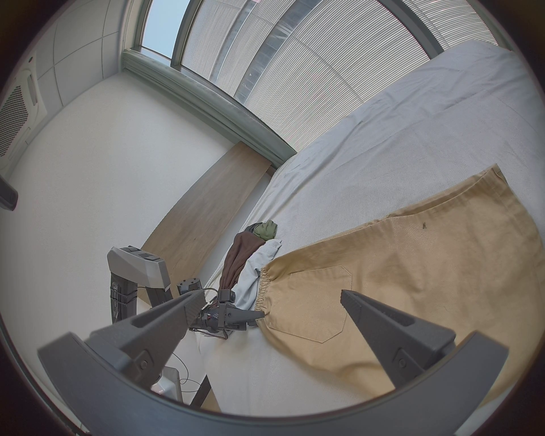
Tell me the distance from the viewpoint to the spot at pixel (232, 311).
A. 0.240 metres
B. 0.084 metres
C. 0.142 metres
A. 0.240 metres
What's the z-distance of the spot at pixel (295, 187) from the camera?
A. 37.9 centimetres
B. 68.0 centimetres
B. 68.0 centimetres
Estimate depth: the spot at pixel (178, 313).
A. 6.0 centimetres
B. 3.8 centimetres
A. 6.0 centimetres
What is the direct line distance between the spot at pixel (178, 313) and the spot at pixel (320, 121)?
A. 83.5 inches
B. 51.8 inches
B. 51.8 inches
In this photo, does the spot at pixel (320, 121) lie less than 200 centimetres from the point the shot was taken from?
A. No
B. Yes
B. Yes
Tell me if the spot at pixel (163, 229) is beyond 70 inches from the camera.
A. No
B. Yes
A. No
